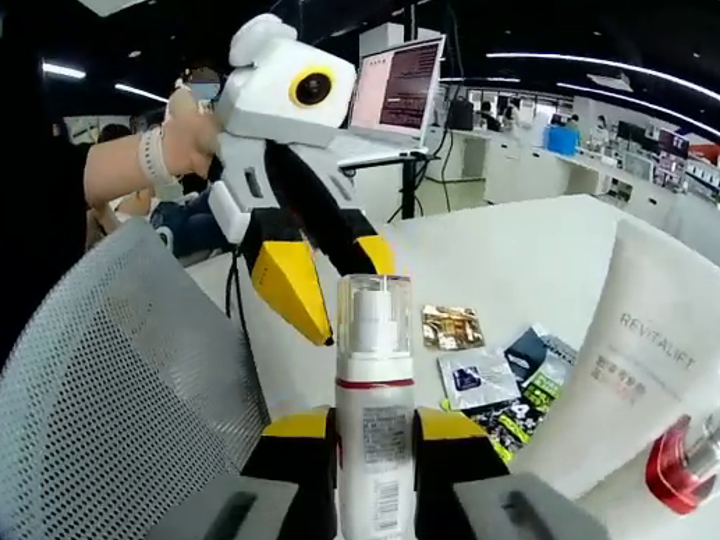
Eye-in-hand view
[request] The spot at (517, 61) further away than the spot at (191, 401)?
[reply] yes
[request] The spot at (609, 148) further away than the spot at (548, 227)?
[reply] yes
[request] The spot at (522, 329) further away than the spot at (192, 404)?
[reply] yes
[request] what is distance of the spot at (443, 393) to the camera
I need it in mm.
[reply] 224 mm
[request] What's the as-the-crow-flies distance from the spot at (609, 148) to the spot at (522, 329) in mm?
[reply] 5048 mm
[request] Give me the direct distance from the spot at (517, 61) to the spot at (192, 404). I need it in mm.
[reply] 5964 mm
